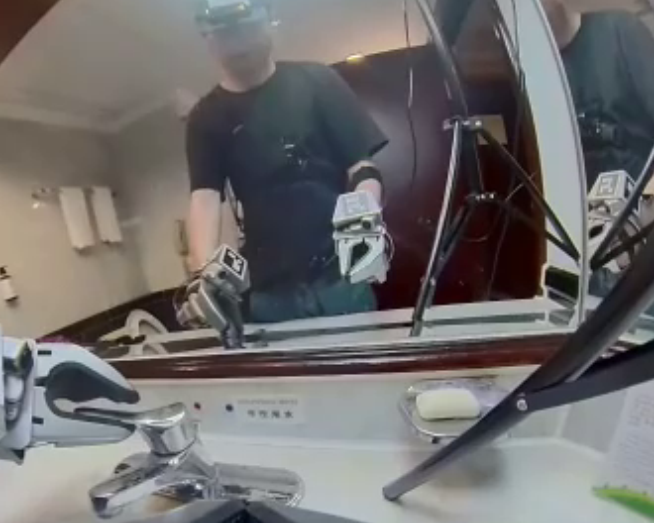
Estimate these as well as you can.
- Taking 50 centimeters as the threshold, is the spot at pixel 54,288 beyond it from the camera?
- yes
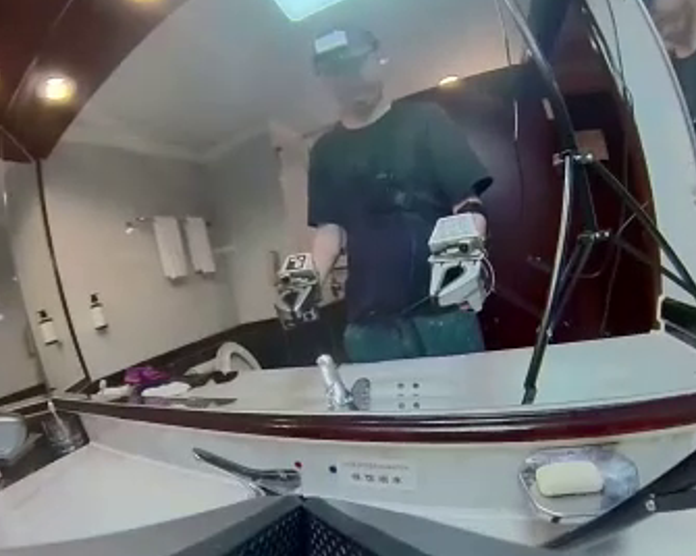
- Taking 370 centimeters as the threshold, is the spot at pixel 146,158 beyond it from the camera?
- no
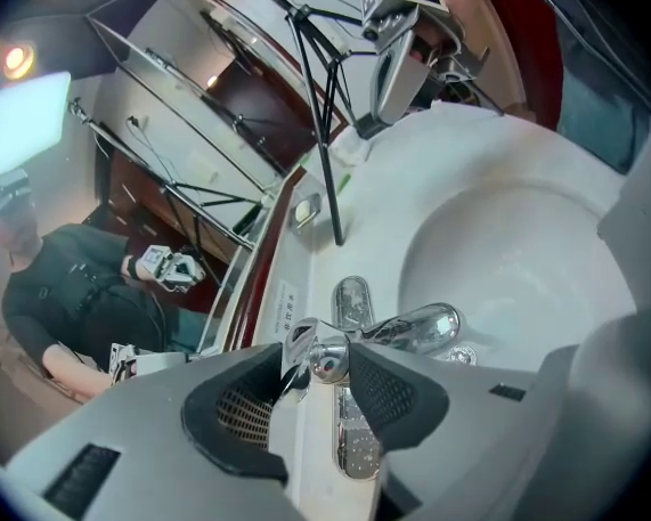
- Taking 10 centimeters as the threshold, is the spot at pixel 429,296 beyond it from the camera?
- yes
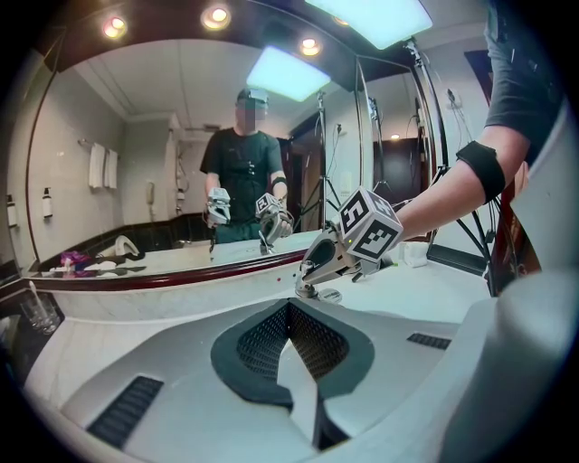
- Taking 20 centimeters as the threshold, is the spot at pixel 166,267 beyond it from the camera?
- yes
